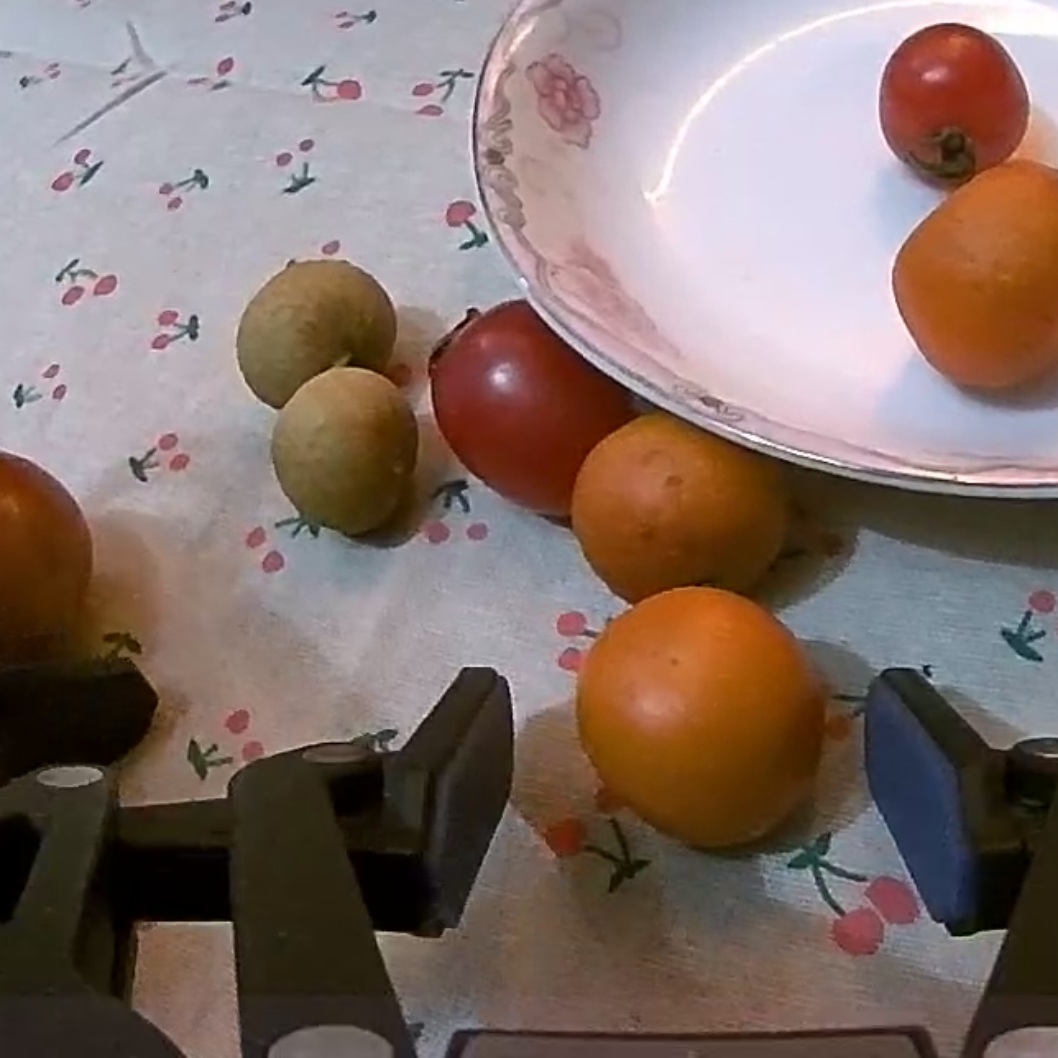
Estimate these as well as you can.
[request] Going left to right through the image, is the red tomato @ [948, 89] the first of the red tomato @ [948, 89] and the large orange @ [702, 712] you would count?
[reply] no
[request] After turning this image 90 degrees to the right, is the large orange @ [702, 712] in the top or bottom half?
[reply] bottom
